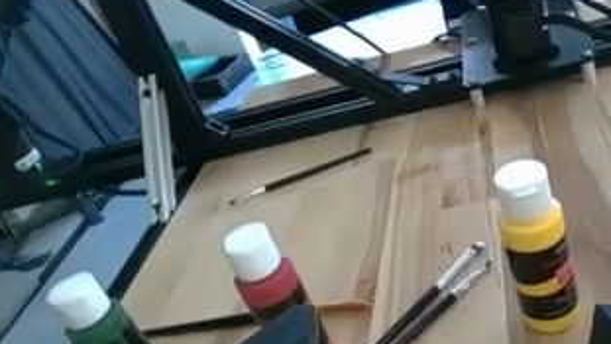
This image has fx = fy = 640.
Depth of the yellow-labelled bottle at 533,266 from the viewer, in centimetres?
about 31.3 cm

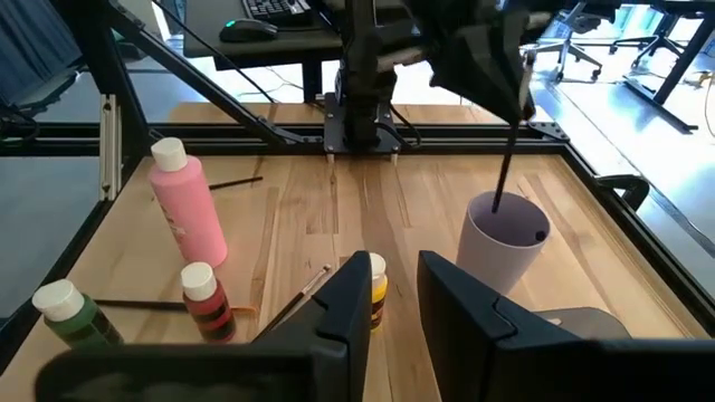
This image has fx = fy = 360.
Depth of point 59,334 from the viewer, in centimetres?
about 29.6 cm

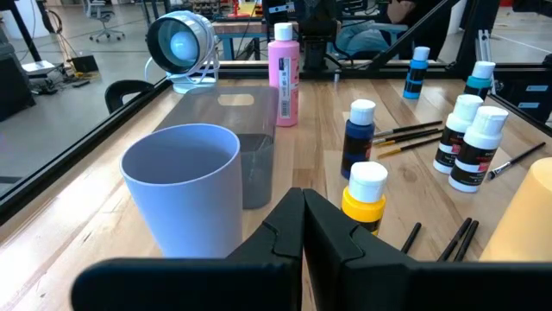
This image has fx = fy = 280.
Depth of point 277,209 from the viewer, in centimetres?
about 8.4 cm

